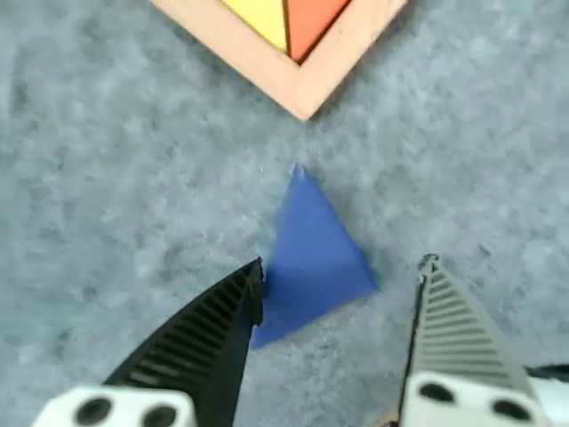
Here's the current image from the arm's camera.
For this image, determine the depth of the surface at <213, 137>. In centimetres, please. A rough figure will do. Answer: Roughly 11 centimetres.
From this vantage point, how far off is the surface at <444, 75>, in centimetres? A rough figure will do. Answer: Depth: 10 centimetres.
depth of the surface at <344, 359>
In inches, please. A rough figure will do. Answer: Roughly 6 inches from the viewpoint.
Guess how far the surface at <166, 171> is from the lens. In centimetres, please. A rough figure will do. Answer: About 11 centimetres from the camera.
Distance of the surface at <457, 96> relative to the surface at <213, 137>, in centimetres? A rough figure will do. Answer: Straight line: 7 centimetres.
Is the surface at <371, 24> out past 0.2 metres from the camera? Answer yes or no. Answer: No.
